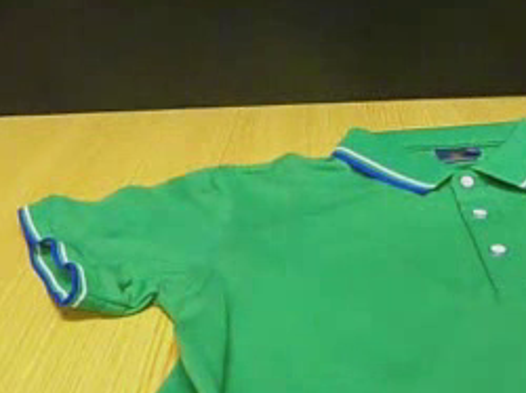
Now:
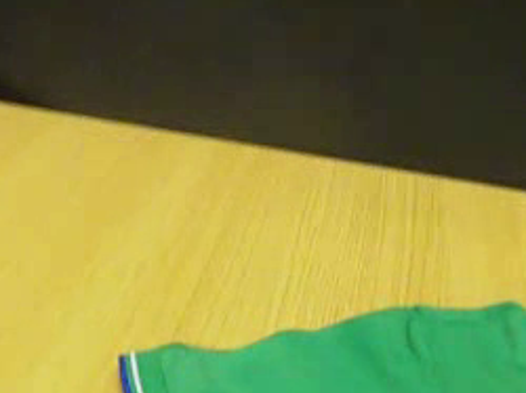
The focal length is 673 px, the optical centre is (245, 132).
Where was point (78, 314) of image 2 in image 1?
out of view
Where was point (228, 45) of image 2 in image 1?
[87, 39]
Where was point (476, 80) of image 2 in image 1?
[264, 27]
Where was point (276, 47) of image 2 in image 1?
[120, 33]
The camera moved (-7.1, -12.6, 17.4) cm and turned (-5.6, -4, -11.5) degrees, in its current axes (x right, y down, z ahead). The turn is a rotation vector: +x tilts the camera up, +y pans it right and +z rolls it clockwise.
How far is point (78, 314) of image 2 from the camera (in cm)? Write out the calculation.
In image 1: out of view, so can't triangulate
Estimated depth ≈ 30.1 cm
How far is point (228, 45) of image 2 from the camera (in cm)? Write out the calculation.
In image 1: (87, 39)
Lens distortion: too large to triangulate
Estimated depth ≈ 48.7 cm
